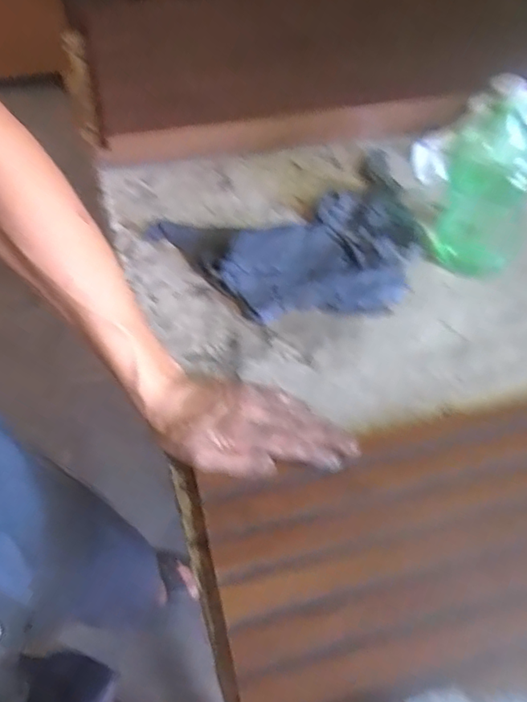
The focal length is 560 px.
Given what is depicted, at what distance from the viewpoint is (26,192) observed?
36.5 cm

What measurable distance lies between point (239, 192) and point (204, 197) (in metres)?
0.046

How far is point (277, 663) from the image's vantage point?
37.9 centimetres

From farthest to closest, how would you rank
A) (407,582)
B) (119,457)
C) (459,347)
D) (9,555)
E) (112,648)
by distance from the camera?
1. (119,457)
2. (112,648)
3. (459,347)
4. (9,555)
5. (407,582)

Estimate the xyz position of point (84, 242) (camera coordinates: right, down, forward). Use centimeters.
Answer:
(-12.9, -7.8, 40.0)

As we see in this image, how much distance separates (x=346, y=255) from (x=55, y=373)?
42.21 inches

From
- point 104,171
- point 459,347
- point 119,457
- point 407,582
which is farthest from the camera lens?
point 119,457

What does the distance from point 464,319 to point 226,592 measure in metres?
0.364

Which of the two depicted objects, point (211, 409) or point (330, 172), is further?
point (330, 172)

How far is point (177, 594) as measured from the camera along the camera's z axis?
1128 millimetres

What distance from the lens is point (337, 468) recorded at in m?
0.457

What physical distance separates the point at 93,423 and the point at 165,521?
31.4 centimetres

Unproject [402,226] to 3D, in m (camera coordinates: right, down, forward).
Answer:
(0.160, -0.143, 0.641)

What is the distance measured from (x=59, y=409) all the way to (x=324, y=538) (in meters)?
1.151

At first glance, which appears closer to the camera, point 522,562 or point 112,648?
point 522,562

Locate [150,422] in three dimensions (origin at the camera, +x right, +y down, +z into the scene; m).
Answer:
(-0.094, 0.059, 0.461)

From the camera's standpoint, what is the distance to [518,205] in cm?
54.5

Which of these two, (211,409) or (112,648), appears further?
(112,648)

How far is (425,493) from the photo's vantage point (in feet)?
1.483

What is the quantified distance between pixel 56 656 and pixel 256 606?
81.1 cm

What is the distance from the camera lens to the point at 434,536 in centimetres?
43.6

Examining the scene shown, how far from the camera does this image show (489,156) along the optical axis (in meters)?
0.528

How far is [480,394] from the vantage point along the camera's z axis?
52.5 cm
